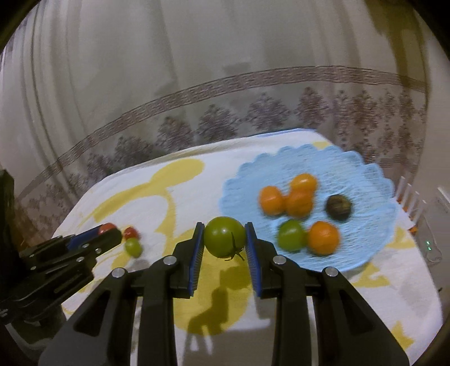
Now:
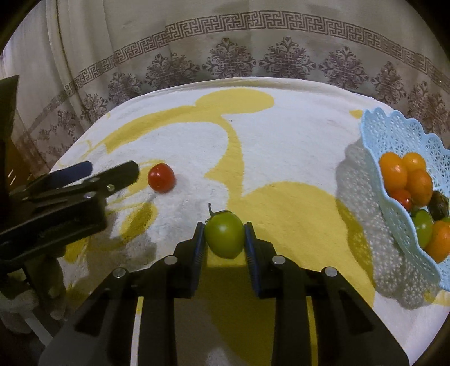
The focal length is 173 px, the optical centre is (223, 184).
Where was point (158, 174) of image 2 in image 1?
[129, 234]
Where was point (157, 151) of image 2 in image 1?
[128, 219]
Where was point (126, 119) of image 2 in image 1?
[105, 196]
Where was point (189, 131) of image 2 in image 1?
[146, 203]
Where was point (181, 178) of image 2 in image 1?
[142, 234]
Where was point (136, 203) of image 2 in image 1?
[118, 252]
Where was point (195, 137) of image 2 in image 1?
[149, 207]
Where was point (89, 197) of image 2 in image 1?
moved
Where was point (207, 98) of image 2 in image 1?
[158, 173]
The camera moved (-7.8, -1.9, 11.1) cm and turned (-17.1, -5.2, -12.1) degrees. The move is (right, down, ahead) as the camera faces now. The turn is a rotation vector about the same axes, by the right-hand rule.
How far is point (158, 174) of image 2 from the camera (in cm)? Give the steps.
Same point in image 1: (129, 234)
Lens distortion: too large to triangulate
Depth by eye: about 15.9 cm
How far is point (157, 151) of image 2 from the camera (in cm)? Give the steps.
Same point in image 1: (128, 219)
Lens distortion: too large to triangulate
Depth by eye: about 22.2 cm
